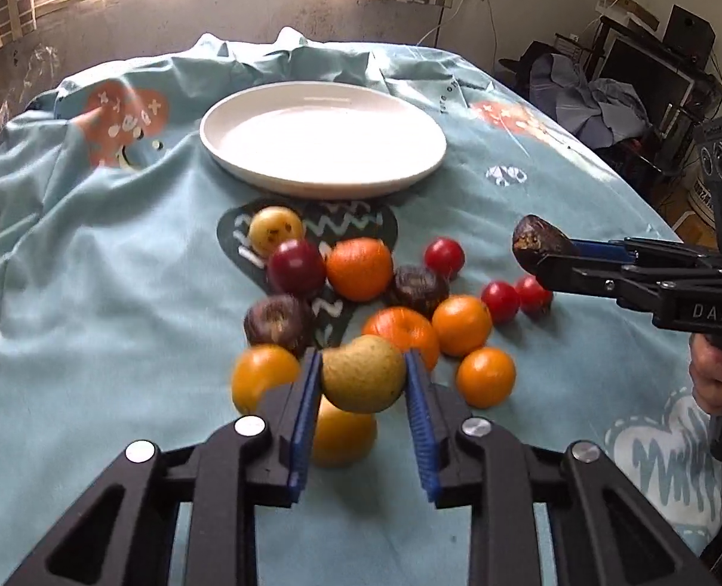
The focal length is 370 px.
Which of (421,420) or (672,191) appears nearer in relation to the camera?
(421,420)

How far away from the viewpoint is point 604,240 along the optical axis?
1.093 feet

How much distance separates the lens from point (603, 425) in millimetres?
203

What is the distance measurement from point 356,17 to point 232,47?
2.279ft

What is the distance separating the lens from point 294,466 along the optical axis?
7.4 cm

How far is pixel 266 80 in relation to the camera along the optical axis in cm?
42.5

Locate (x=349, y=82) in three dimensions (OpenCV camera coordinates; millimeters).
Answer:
(-18, -308, 475)

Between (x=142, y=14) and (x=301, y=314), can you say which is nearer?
(x=301, y=314)

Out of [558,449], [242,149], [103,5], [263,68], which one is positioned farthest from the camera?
[103,5]

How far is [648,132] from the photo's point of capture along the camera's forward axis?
83.6 centimetres

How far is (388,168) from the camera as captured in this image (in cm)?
34.7

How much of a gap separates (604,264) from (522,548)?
0.152m

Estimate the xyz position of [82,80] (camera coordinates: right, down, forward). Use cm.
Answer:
(-50.5, -36.8, 42.9)

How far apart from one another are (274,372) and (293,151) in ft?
0.834

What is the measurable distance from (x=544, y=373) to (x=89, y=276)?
1.097 feet

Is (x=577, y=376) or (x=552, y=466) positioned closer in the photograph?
(x=552, y=466)

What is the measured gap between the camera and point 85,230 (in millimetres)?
235

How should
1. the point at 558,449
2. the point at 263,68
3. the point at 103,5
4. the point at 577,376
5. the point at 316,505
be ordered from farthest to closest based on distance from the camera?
the point at 103,5, the point at 263,68, the point at 577,376, the point at 558,449, the point at 316,505

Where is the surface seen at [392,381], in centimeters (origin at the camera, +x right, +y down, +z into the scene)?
(1.0, 2.8, 11.2)

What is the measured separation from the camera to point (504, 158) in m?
0.398

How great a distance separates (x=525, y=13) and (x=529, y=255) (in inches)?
60.11

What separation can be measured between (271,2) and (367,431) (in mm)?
1201

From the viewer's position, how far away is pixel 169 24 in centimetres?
77.2
